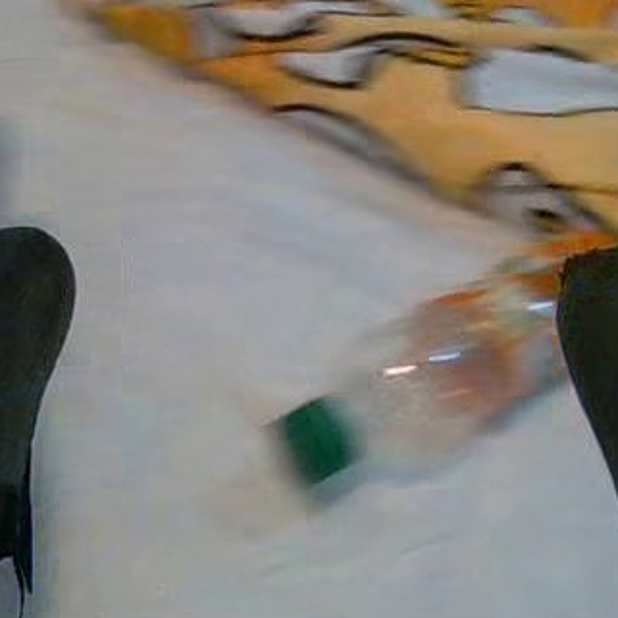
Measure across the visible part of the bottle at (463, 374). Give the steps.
Physical size: about 5.6 cm
Edge pixels: (426, 305), (489, 422)
Apparent size = sqrt((489 - 426)^2 + (422 - 305)^2) = 133 px
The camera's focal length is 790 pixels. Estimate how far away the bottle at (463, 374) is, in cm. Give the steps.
Distance = focal length * physical size / apparent size = 790 * 5.6 / 133 = 33.3 cm
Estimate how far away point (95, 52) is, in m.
0.626
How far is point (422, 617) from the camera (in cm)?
27.4
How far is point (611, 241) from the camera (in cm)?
39.0
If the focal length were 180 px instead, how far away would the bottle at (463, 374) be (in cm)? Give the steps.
Distance = focal length * physical size / apparent size = 180 * 5.6 / 133 = 7.6 cm
